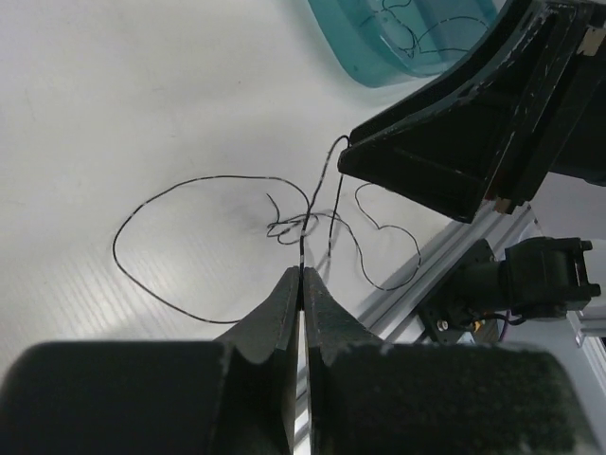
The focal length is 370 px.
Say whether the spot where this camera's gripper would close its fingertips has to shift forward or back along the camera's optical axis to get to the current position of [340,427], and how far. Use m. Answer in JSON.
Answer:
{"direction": "back", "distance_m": 0.117}

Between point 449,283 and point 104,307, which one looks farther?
point 449,283

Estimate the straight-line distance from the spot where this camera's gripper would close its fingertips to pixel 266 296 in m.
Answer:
0.19

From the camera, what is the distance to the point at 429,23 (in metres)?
0.63

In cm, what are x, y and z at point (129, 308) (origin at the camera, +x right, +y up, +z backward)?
(-12.5, -5.3, -26.3)

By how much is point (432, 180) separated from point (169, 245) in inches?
7.88

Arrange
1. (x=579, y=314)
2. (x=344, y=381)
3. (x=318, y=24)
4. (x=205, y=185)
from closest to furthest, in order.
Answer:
(x=344, y=381) → (x=205, y=185) → (x=318, y=24) → (x=579, y=314)

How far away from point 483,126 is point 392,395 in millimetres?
172

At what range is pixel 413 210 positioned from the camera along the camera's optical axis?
0.48 meters

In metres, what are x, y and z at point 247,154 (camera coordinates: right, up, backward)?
(-0.055, 0.075, -0.353)

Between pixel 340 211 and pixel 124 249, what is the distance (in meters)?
0.22

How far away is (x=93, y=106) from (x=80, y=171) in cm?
5.4

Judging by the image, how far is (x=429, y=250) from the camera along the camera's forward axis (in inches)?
19.03

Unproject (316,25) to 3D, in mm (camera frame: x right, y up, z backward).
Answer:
(14, 258, -458)

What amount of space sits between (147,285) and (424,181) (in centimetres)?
20.6

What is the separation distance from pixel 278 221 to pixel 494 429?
331mm

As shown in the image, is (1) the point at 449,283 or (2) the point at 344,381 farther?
(1) the point at 449,283

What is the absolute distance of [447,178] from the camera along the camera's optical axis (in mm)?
193

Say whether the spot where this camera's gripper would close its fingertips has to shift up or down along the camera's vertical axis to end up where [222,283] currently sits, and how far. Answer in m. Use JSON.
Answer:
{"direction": "down", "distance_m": 0.025}

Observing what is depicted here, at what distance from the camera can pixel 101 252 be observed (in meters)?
0.26

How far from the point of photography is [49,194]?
0.822ft

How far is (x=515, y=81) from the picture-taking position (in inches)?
6.04

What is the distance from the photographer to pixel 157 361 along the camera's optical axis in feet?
0.11

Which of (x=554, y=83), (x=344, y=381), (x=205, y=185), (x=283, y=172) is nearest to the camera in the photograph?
(x=344, y=381)

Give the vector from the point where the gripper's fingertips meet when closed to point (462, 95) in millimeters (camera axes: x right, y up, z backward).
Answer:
(74, 81, -21)

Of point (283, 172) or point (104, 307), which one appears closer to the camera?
point (104, 307)

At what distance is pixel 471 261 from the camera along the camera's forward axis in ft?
1.69
